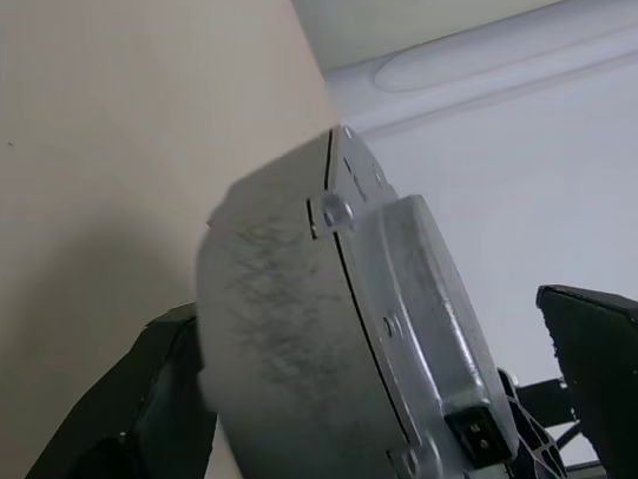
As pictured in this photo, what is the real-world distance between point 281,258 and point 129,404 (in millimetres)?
29

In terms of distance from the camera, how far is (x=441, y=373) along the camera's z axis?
70 mm

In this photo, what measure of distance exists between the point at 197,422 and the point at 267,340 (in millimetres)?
25

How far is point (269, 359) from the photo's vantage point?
0.219 feet

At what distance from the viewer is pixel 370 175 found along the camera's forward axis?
91 millimetres

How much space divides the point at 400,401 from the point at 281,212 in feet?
0.110

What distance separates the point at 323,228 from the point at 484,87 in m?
1.044

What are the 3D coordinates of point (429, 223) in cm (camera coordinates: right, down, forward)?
(2.0, -0.3, 8.3)

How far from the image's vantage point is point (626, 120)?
88.3cm

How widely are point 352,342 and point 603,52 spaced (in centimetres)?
108.1

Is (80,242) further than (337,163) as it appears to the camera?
Yes

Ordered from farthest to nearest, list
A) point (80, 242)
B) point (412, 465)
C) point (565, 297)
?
1. point (80, 242)
2. point (565, 297)
3. point (412, 465)

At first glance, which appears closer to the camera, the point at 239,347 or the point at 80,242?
the point at 239,347

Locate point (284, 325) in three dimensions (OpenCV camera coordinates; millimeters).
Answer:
(-5, 12, 67)

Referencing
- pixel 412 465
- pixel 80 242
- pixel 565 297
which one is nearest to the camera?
pixel 412 465

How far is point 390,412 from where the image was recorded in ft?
0.208

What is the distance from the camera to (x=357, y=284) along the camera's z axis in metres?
0.066

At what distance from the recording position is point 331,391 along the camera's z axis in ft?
0.211

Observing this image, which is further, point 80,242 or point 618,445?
point 80,242

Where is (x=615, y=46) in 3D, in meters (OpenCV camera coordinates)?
(0.581, -0.380, 0.895)

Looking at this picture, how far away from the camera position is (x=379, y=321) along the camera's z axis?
66 millimetres

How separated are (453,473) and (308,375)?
2.6 cm

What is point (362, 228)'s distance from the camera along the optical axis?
74 millimetres
